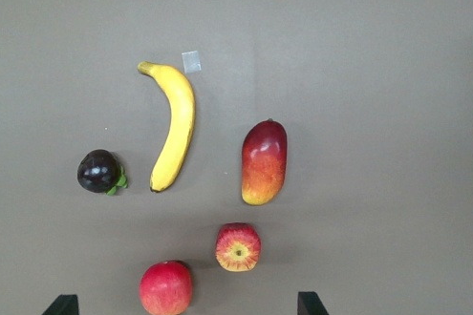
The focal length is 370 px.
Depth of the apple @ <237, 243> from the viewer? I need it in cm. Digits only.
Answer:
50.7
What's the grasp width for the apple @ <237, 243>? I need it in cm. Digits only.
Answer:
6.1
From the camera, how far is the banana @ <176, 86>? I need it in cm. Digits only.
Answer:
51.8
